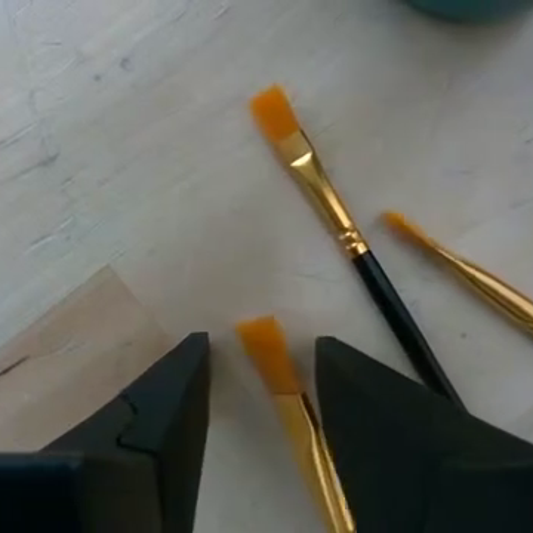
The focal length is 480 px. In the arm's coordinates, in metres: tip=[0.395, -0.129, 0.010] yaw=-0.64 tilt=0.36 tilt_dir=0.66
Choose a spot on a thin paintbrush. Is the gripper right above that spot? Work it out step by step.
Thin paintbrush: at (271, 111)
Going straight down, the gripper lands at: (262, 355)
Offset right in the image ≈ 0.002 m
Offset up in the image ≈ 0.055 m
Image right, in the arm's axes = (cos(yaw), sin(yaw)) = (cos(-0.64), sin(-0.64)) = (0.802, -0.597)
Image up, in the arm's axes = (-sin(yaw), cos(yaw)) = (0.597, 0.802)
Move = offset right × image right + offset up × image up = 0.002 × (0.802, -0.597) + 0.055 × (0.597, 0.802) = (0.034, 0.043) m
Target = tip + move = (0.395, -0.129) + (0.034, 0.043) = (0.429, -0.086) m
Length of the move = √(0.034² + 0.043²) = 0.055 m
Lined up (within 0.02 m)? 0.055 ≥ 0.02, so no
